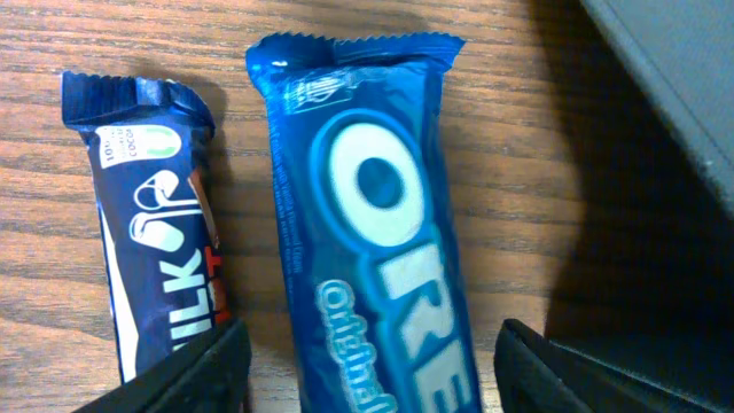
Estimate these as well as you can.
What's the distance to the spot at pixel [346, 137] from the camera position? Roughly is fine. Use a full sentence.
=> The distance between the lens and the spot at pixel [346, 137] is 8 cm.
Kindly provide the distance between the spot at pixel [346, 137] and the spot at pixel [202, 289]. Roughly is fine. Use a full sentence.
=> Going straight from the spot at pixel [346, 137] to the spot at pixel [202, 289] covers 5 cm.
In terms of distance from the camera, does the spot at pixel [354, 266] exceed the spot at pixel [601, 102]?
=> no
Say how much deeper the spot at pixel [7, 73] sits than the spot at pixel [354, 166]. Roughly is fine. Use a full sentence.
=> Relative to the spot at pixel [354, 166], the spot at pixel [7, 73] is further back by 3 cm.
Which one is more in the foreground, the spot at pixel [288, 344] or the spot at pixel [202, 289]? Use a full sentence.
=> The nearer to the camera, of the spot at pixel [288, 344] and the spot at pixel [202, 289], is the spot at pixel [202, 289].
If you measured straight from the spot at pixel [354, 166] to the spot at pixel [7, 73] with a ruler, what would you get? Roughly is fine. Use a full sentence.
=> Measured point to point, the spot at pixel [354, 166] and the spot at pixel [7, 73] are 12 cm apart.
